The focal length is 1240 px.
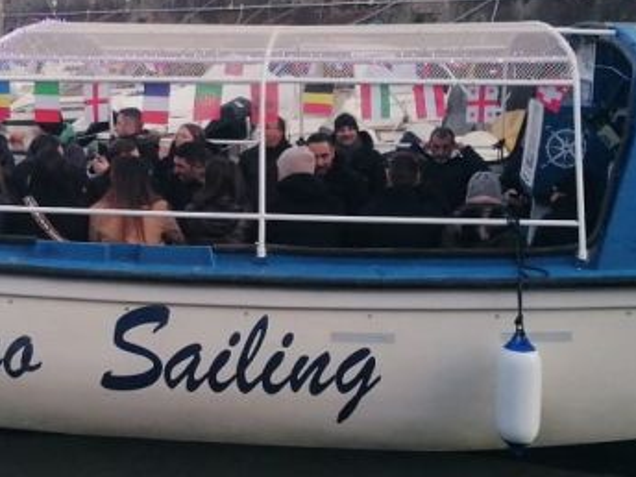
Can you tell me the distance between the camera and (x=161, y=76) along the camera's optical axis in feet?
25.3

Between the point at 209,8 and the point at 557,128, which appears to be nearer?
the point at 557,128

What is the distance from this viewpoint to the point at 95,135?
1209cm

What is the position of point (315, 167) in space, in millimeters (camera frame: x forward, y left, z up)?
(8450, 27, 483)

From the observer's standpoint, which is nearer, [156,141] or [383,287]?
[383,287]

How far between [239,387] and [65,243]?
4.45ft

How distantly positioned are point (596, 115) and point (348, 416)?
286 cm

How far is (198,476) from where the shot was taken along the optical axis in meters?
7.67

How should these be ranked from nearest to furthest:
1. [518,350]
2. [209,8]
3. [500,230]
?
[518,350] < [500,230] < [209,8]

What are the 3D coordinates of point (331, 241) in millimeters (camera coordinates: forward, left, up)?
(8015, -79, -16)

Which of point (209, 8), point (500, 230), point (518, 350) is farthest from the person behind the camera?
point (209, 8)

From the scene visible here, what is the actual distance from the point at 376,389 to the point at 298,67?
2.12 m

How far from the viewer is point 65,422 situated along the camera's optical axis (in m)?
7.74

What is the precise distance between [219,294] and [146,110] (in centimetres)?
499

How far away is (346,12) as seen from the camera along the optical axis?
33776mm

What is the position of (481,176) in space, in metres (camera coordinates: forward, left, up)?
(8.65, -1.09, 0.42)

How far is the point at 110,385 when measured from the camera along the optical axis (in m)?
7.52

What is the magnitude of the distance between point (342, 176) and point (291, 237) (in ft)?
1.83

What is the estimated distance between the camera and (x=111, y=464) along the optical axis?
7733mm

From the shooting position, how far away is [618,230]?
7.34m

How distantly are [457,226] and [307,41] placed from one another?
157cm

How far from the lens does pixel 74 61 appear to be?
7.47 meters

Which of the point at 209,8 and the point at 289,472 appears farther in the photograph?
the point at 209,8
